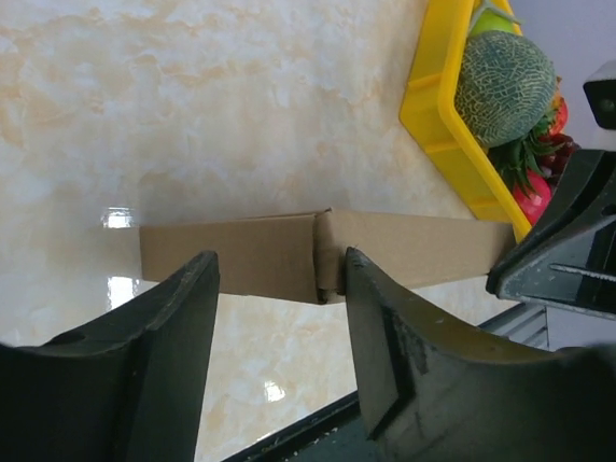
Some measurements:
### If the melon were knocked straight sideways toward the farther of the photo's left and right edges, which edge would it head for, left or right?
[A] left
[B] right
[A]

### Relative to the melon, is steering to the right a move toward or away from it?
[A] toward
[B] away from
[A]

